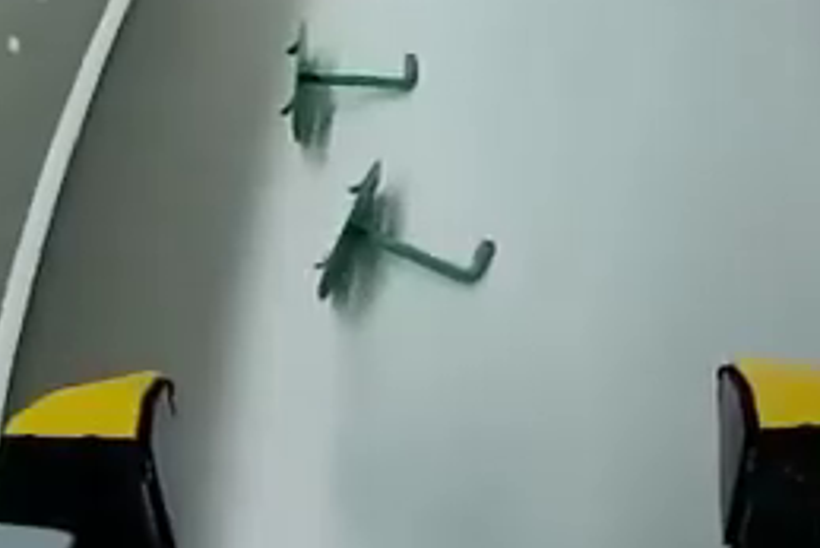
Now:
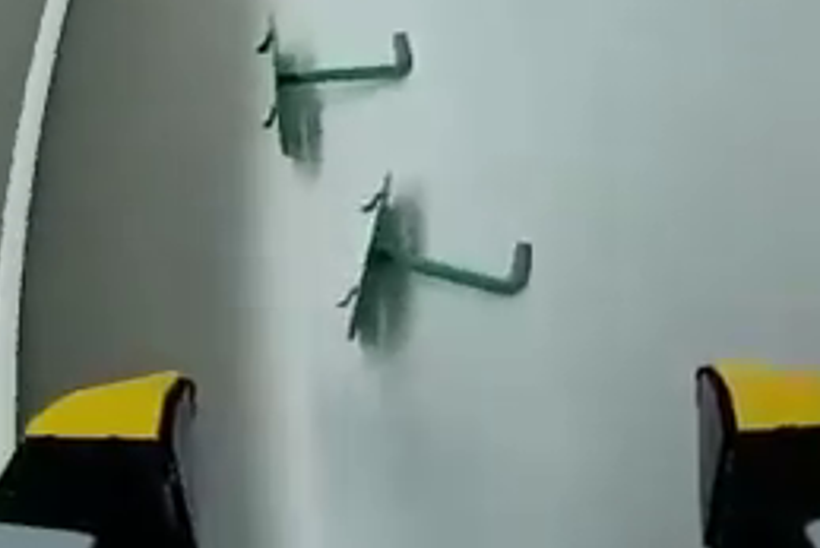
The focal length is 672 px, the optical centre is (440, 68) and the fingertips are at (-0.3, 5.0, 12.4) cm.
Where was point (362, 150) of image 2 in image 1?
[363, 148]
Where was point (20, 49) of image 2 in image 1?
[68, 67]
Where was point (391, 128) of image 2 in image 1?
[392, 131]
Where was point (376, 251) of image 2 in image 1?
[353, 226]
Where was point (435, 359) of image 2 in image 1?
[399, 333]
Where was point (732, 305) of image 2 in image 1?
[691, 322]
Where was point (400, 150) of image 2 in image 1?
[396, 150]
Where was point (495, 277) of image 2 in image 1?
[457, 265]
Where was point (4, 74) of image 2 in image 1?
[47, 96]
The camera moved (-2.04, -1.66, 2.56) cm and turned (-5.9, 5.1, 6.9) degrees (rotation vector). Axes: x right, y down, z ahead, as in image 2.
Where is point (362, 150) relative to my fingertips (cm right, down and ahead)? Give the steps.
In image 1: (363, 148)
Lens distortion: small
With the camera's turn undone = (363, 148) rotated by (5.9, -5.1, -6.9) degrees = (309, 91)
Parallax in y = 91 - 150 = -59 px
Pixels from centre = 91 - 68 = 23 px
Depth = (focal length * move down - pixels from centre * move ahead) / parallax = (672 * (-1.66) - 23 * 2.56) / (-59) = (-1115.52 - 58.88) / (-59) = -1174.4 / (-59) = 19.9 cm
Right of the camera = (x - centre x) * depth / focal length = (362 - 440) * 19.9 / 672 = -2.3 cm
Down from the camera = (y - centre y) * depth / focal length = (150 - 68) * 19.9 / 672 = 2.4 cm
Offset = (right, down, depth) - fingertips = (-2.3, 2.4, 19.9) - (-0.3, 5.0, 12.4) = (-2.0, -2.6, 7.5) cm
Between the fingers? no
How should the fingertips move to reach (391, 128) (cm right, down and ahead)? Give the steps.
In image 1: (392, 131)
Lens distortion: small
With the camera's turn undone = (392, 131) rotated by (5.9, -5.1, -6.9) degrees = (336, 71)
Parallax in y = 71 - 128 = -57 px
Pixels from centre = 71 - 68 = 3 px
Depth = (focal length * move down - pixels from centre * move ahead) / parallax = (672 * (-1.66) - 3 * 2.56) / (-57) = (-1115.52 - 7.68) / (-57) = -1123.2 / (-57) = 19.7 cm
Right of the camera = (x - centre x) * depth / focal length = (391 - 440) * 19.7 / 672 = -1.4 cm
Down from the camera = (y - centre y) * depth / focal length = (128 - 68) * 19.7 / 672 = 1.8 cm
Offset = (right, down, depth) - fingertips = (-1.4, 1.8, 19.7) - (-0.3, 5.0, 12.4) = (-1.1, -3.2, 7.3) cm
Between the fingers? no
